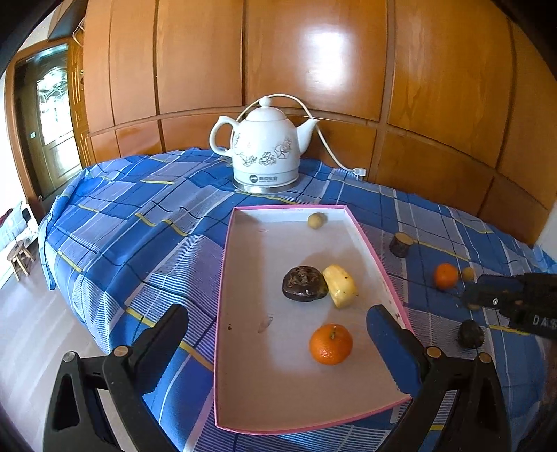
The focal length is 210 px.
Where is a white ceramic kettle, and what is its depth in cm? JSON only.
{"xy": [267, 145], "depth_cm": 37.3}
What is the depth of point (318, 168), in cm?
54.8
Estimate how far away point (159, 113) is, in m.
0.609
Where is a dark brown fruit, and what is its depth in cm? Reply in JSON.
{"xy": [304, 283], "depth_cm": 22.1}
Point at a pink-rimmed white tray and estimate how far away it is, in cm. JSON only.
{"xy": [271, 388], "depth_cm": 15.8}
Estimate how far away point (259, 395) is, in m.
0.152
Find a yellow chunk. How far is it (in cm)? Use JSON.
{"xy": [343, 289], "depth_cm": 21.3}
